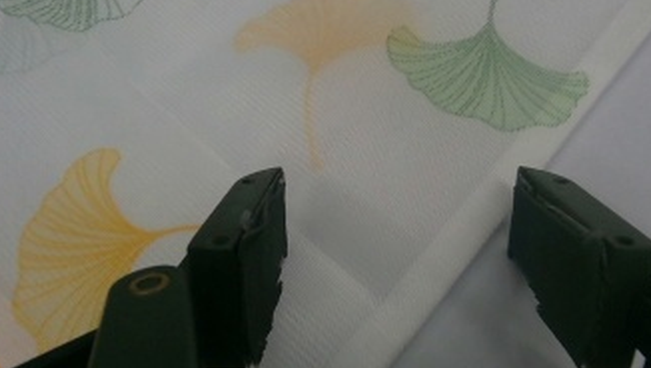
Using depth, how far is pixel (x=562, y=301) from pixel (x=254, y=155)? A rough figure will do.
approximately 96 millimeters

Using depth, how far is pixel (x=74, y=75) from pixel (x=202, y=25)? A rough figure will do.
approximately 48 millimeters

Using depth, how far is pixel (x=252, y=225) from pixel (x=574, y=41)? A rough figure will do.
approximately 126 millimeters

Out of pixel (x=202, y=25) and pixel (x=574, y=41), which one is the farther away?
pixel (x=202, y=25)

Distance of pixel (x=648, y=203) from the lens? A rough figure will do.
approximately 118 millimeters

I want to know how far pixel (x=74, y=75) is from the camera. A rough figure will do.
approximately 160 millimeters

